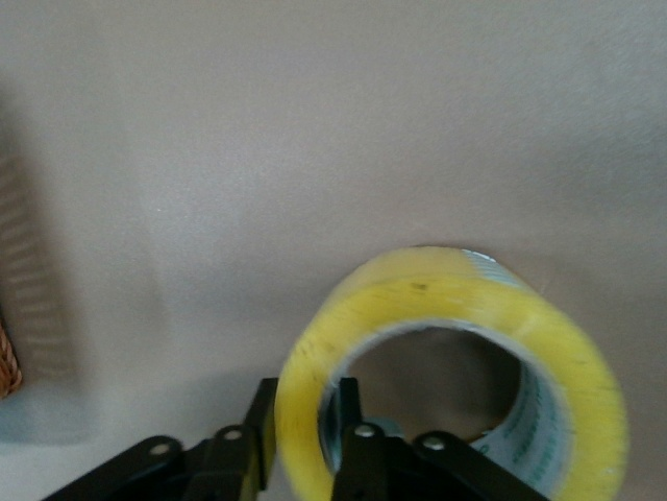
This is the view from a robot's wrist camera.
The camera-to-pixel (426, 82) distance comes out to 17.2 cm.
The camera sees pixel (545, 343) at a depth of 12.0 cm.
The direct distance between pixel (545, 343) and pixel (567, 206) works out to 6.9 cm.
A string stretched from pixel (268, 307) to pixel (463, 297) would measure 12.0 cm.
